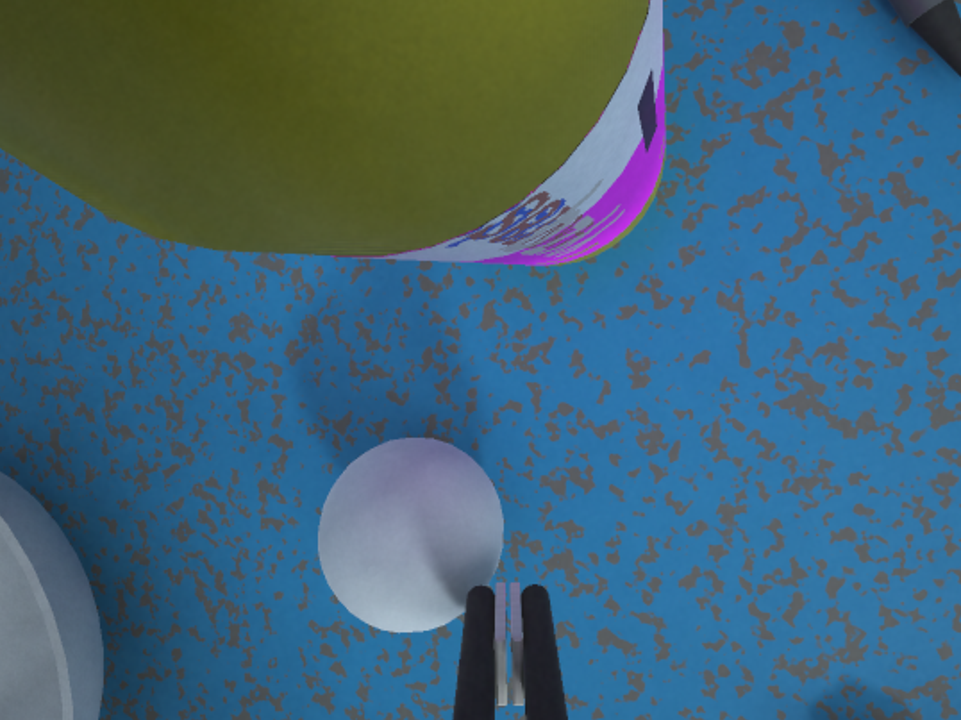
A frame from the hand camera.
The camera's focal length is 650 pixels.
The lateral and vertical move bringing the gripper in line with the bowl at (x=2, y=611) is fifteen centimetres left and three centimetres down.
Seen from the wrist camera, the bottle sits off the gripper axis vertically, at seven centimetres up.
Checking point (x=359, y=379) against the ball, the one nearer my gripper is the ball.
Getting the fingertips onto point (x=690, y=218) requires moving four centimetres right, eight centimetres up and two centimetres forward.
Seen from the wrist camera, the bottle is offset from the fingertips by one centimetre left.
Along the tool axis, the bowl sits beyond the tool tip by six centimetres.
